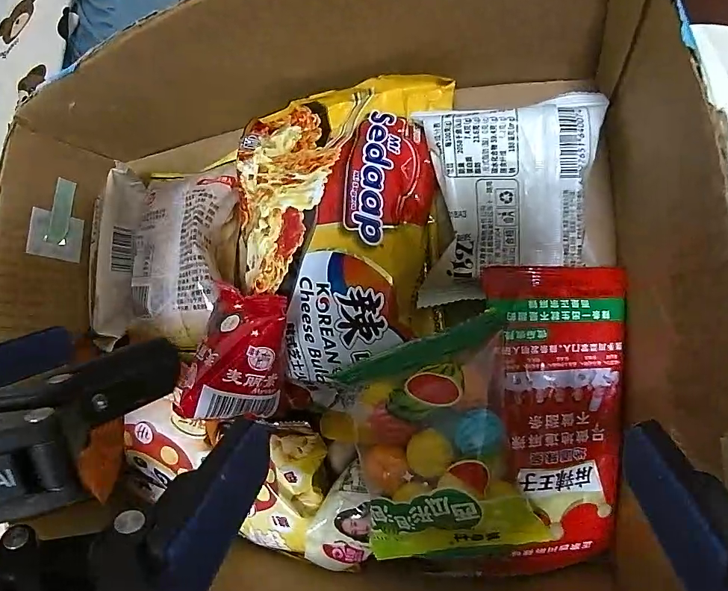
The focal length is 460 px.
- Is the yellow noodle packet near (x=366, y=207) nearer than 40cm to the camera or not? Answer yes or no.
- yes
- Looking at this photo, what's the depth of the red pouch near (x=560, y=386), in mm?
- 159mm
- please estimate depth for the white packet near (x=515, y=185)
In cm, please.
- 15.9cm
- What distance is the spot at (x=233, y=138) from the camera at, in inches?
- 10.1in
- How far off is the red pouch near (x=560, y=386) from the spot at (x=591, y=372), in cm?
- 1.4cm
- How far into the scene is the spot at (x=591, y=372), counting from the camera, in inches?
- 6.2in
